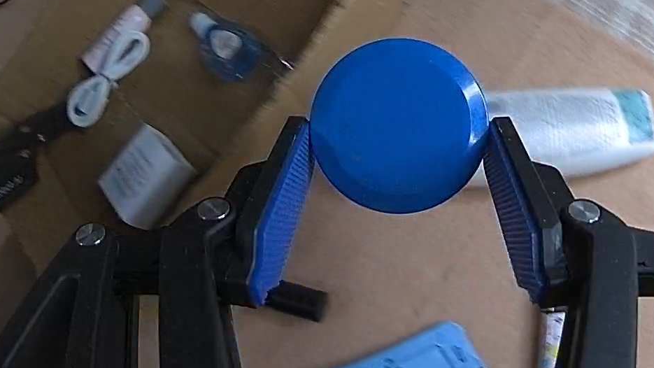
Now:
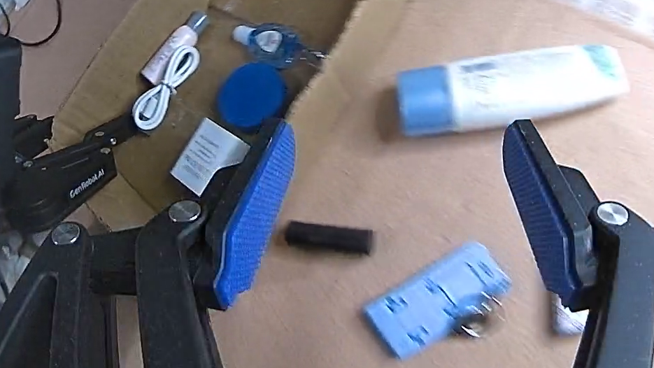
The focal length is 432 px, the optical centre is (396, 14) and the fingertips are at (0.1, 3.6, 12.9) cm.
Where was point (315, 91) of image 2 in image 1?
[279, 105]
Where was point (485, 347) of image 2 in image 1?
out of view
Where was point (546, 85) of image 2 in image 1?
[564, 139]
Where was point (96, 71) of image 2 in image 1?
[29, 51]
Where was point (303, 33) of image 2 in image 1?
[268, 33]
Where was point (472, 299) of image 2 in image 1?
out of view
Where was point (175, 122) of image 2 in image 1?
[114, 121]
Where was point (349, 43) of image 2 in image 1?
[324, 48]
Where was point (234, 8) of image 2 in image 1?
out of view
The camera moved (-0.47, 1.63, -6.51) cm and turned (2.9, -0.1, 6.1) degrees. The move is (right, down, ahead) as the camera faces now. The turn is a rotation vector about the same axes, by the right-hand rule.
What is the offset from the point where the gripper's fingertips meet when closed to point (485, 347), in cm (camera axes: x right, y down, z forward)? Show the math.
In image 1: out of view, so can't triangulate
Depth ≈ 18.4 cm
Right of the camera ≈ 5.0 cm
Down from the camera ≈ 18.5 cm
Offset = (right, down, depth) − fingertips = (5.0, 18.5, 18.4) − (0.1, 3.6, 12.9) = (4.9, 14.9, 5.5) cm
Between the fingers? no
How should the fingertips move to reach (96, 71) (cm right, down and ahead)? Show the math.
In image 1: (29, 51)
Lens distortion: too large to triangulate
Depth ≈ 26.4 cm
Right of the camera ≈ -22.4 cm
Down from the camera ≈ 4.2 cm
Offset = (right, down, depth) − fingertips = (-22.4, 4.2, 26.4) − (0.1, 3.6, 12.9) = (-22.5, 0.6, 13.5) cm
Between the fingers? no
